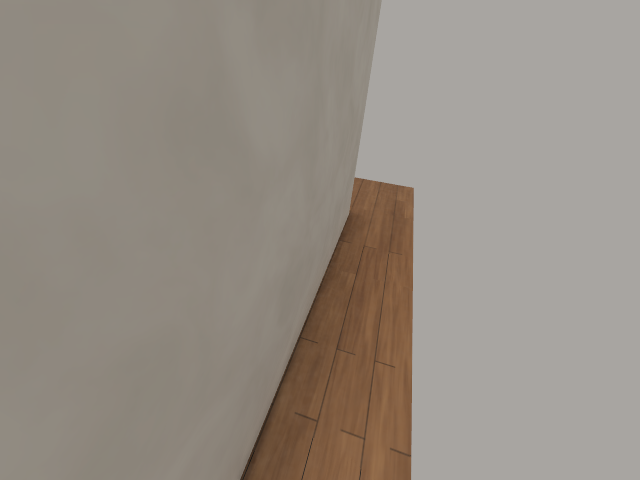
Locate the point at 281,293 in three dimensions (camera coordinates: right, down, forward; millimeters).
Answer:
(-147, 204, 974)

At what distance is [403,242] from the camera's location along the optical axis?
2.307 metres

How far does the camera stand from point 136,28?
265 millimetres

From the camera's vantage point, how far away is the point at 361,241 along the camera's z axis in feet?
7.477

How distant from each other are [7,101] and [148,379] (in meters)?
0.381

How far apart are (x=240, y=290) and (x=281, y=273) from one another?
11.48 inches

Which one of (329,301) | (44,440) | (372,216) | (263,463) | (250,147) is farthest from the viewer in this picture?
(372,216)

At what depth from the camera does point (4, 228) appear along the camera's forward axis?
0.670 feet

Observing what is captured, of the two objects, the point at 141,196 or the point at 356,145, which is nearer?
the point at 141,196

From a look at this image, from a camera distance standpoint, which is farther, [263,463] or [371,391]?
[371,391]

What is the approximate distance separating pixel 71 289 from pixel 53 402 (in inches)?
4.87

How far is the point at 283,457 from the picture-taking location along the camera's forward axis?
1.060 meters

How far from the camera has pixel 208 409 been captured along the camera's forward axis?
0.611m

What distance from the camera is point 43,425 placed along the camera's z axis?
0.265 m

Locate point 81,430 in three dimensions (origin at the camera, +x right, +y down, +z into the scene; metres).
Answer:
(-0.287, 0.229, 0.307)

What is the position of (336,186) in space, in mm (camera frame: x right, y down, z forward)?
(103, -333, 1593)

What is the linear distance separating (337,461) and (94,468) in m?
1.020

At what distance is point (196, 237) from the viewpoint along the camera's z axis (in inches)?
16.92

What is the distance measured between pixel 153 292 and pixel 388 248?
203.5 centimetres

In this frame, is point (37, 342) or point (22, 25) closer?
point (22, 25)

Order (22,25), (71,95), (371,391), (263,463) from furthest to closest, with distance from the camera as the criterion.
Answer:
(371,391), (263,463), (71,95), (22,25)

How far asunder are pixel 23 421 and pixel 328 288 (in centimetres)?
161.3

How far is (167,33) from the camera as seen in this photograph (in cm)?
29.9
